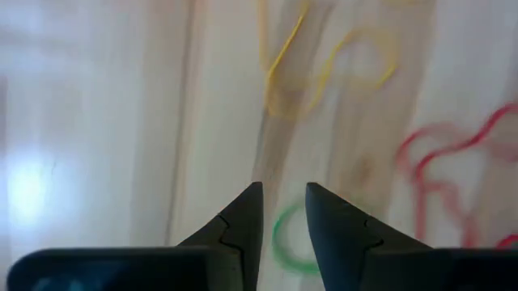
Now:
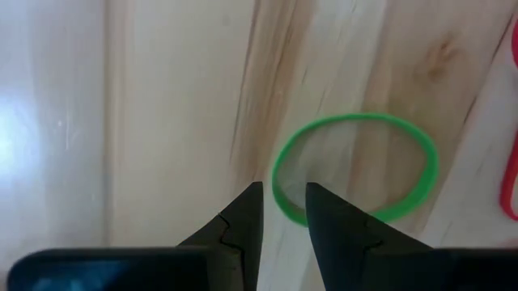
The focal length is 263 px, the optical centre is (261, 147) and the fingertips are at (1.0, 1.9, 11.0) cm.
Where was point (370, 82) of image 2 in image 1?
[326, 182]
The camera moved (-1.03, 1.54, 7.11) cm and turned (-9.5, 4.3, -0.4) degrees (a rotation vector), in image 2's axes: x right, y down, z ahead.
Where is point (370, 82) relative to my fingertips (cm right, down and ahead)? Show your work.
In image 1: (326, 182)
Lens distortion: small
Without the rotation = (326, 182) rotated by (9.5, -4.3, 0.4) degrees = (305, 138)
Shift in x = 305 - 370 = -65 px
Pixels from centre = 305 - 261 = 44 px
Depth = (focal length · move right - pixels from centre · move ahead) / shift = (263 · (-1.03) - 44 · 7.11) / (-65) = (-270.89 - 312.84) / (-65) = -583.73 / (-65) = 9.0 cm
Right of the camera = (x - centre x) · depth / focal length = (370 - 261) · 9.0 / 263 = 3.7 cm
Down from the camera = (y - centre y) · depth / focal length = (82 - 147) · 9.0 / 263 = -2.2 cm
Offset = (right, down, depth) - fingertips = (3.7, -2.2, 9.0) - (1.0, 1.9, 11.0) = (2.7, -4.1, -2.0) cm
Between the fingers? no
